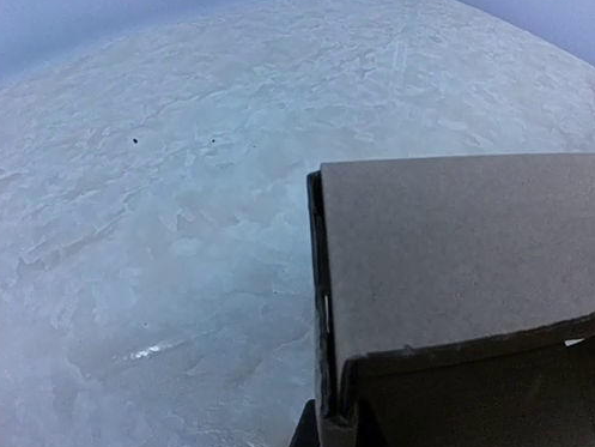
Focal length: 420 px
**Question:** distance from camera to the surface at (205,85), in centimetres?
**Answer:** 36.6 centimetres.

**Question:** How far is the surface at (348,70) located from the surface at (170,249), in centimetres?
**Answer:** 25.0 centimetres.

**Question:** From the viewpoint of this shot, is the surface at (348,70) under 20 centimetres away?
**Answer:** Nope.

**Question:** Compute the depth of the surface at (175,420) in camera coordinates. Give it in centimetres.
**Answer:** 17.0 centimetres.

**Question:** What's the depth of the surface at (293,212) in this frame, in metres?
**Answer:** 0.255 metres.

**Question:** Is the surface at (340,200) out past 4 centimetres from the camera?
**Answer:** Yep.

